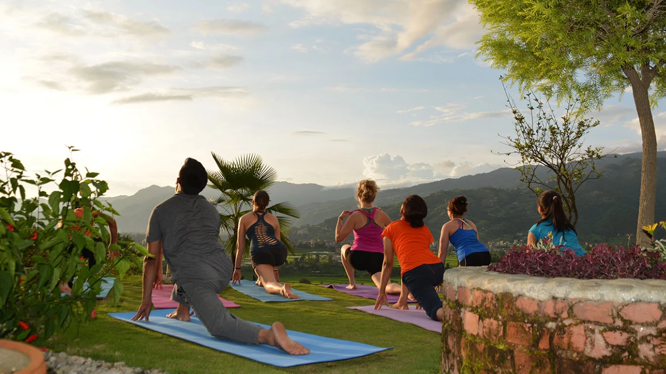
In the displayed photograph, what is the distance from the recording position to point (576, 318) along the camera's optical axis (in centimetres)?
333

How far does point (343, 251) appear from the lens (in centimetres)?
955

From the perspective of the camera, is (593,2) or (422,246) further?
(593,2)

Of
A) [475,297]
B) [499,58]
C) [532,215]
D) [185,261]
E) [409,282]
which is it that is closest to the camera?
[475,297]

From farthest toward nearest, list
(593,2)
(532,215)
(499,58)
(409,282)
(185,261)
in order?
(532,215) > (499,58) > (593,2) > (409,282) > (185,261)

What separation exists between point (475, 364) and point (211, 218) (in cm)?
309

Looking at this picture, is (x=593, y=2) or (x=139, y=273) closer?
(x=593, y=2)

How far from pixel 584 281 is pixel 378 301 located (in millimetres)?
4122

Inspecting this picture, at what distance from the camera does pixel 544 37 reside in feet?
45.0

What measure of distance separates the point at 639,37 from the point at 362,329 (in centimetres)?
1089

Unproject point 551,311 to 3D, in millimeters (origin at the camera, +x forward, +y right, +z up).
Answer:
(3412, 1417, -805)

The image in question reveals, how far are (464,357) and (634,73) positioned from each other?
11.8m

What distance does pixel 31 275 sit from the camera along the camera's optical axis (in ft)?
14.0

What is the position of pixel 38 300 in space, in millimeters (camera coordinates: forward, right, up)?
(4375, -2443, -944)

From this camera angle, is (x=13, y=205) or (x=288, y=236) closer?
(x=13, y=205)

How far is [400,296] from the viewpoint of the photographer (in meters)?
7.57

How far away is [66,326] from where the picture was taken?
4480 millimetres

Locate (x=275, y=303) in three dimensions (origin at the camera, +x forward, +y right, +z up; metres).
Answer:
(8.26, -0.90, -1.83)

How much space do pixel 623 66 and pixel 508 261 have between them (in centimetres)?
1120

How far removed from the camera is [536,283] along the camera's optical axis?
3502 millimetres

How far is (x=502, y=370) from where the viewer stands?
3.59 m

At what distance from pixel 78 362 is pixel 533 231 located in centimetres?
554

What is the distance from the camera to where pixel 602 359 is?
3.27 meters
